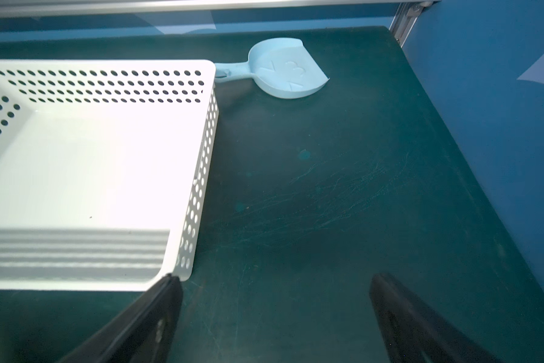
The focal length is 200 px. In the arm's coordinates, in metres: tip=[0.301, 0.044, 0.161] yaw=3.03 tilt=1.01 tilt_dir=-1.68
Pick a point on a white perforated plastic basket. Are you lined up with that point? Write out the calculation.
White perforated plastic basket: pixel (98, 135)
Going straight down, the gripper lands at: (272, 302)
Offset right in the picture ≈ -0.277 m
Offset up in the picture ≈ 0.208 m
Picture right, in the arm's axes = (cos(yaw), sin(yaw)) = (cos(3.03), sin(3.03)) = (-0.994, 0.111)
Picture up, in the arm's axes = (-sin(yaw), cos(yaw)) = (-0.111, -0.994)
Move = offset right × picture right + offset up × picture up = -0.277 × (-0.994, 0.111) + 0.208 × (-0.111, -0.994) = (0.252, -0.237) m
New position = tip + move = (0.301, 0.044) + (0.252, -0.237) = (0.553, -0.193) m
Length of the move = √(0.252² + (-0.237)²) = 0.346 m
Lined up (within 0.02 m)? 0.346 ≥ 0.02, so no
